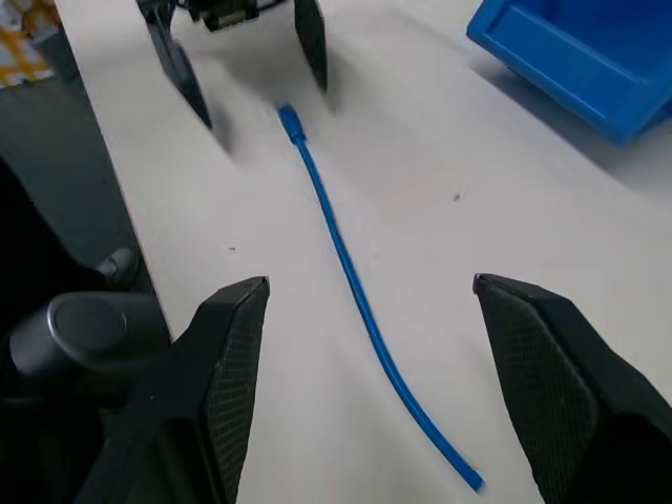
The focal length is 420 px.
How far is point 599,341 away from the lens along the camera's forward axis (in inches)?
2.63

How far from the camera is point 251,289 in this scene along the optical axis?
0.088 m

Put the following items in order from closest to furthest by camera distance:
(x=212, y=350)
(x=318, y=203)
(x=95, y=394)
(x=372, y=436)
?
(x=212, y=350) < (x=372, y=436) < (x=318, y=203) < (x=95, y=394)

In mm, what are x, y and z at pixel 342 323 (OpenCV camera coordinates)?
(5, 31, 180)

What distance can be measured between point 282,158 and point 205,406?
19.4 centimetres

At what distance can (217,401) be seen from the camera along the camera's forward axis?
0.063m

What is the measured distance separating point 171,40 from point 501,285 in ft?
0.757

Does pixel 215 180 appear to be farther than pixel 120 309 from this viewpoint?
No

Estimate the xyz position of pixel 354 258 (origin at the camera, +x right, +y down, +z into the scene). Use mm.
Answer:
(11, 3, 198)

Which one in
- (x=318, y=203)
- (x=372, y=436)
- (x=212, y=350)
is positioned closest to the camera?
(x=212, y=350)

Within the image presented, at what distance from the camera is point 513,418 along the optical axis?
82 mm

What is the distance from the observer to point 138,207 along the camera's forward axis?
23.5 centimetres

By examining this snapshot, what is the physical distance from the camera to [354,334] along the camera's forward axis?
0.580 feet

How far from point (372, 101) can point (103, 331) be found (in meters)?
0.310

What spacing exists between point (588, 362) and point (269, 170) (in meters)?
0.197

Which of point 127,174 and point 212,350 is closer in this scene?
point 212,350

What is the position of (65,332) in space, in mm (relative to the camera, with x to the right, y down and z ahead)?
(-229, 69, 354)

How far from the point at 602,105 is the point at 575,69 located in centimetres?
2.3

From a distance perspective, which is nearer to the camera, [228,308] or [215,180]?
[228,308]

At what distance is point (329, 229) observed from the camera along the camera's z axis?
20.7 cm

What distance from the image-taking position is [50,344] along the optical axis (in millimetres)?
346

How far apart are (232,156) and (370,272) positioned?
11.2cm

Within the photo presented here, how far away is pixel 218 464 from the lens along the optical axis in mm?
62
